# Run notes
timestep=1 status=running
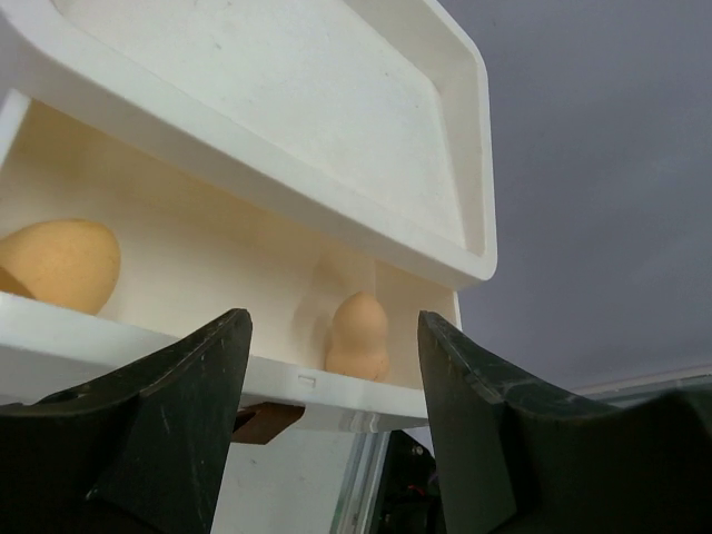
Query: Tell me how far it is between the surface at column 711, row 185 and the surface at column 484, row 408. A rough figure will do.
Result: 464 millimetres
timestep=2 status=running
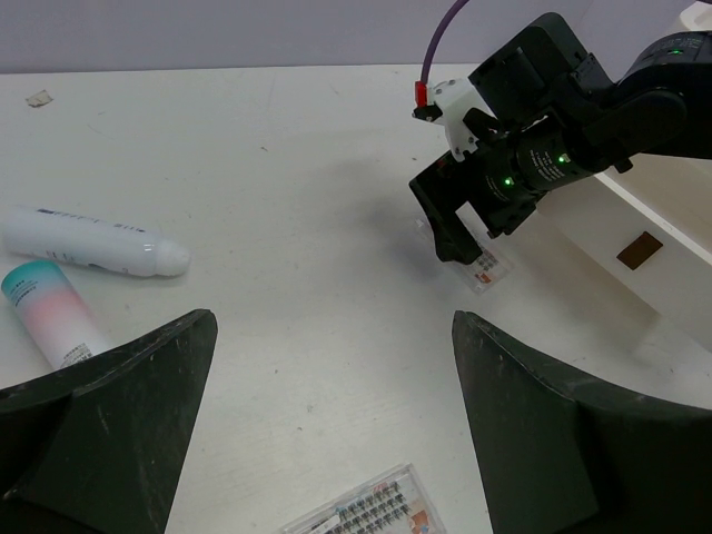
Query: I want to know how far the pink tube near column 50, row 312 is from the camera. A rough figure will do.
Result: 342 millimetres
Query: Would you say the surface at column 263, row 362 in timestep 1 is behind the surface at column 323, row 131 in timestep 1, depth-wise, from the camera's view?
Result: no
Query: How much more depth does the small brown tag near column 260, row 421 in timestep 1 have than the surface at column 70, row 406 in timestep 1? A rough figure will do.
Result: 107 millimetres
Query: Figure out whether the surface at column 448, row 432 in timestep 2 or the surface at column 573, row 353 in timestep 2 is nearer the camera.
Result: the surface at column 448, row 432 in timestep 2
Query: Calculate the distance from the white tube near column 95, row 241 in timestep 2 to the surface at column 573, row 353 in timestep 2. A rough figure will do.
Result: 503 millimetres
